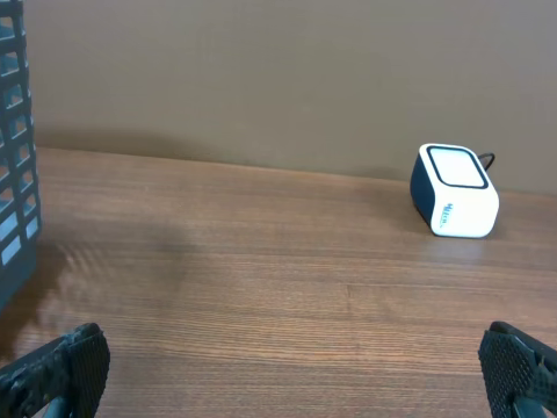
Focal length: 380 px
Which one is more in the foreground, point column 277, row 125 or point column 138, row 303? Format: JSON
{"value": "point column 138, row 303"}
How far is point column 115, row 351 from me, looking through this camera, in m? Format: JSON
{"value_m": 0.294}
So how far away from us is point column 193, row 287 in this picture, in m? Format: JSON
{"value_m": 0.364}
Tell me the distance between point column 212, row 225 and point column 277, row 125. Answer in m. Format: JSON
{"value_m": 0.223}
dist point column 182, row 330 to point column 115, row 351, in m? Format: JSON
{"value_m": 0.052}
